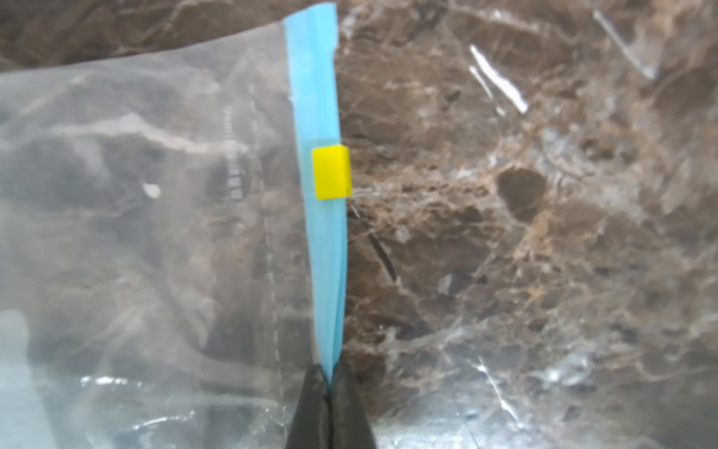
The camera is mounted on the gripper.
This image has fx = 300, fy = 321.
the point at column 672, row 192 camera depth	10.9 cm
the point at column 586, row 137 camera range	10.5 cm
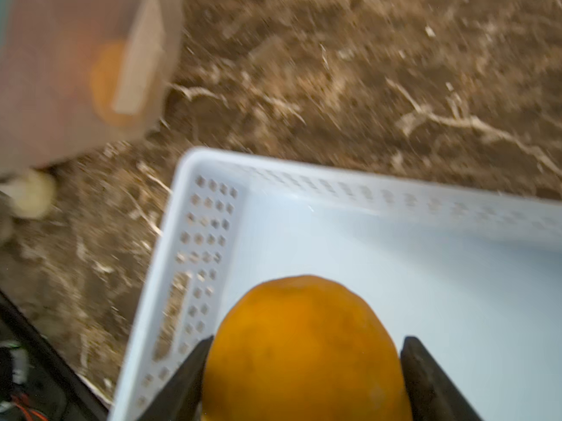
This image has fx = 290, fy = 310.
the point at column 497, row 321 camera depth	20.2 cm
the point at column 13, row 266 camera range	45.1 cm
